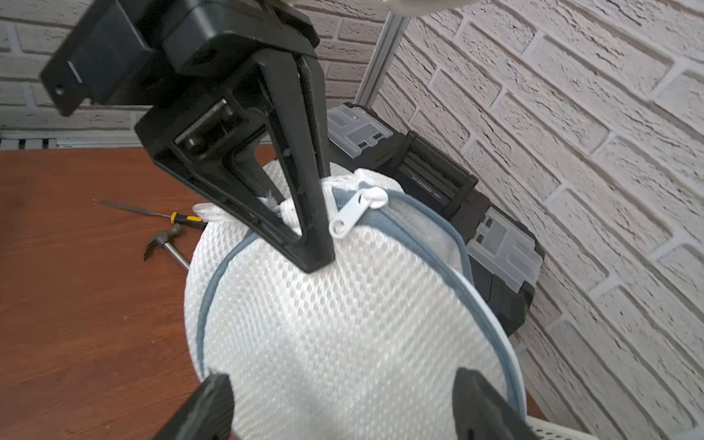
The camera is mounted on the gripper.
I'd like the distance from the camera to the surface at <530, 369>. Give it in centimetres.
62.2
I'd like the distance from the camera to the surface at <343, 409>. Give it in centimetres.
16.0
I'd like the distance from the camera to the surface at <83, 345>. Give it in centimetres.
38.9
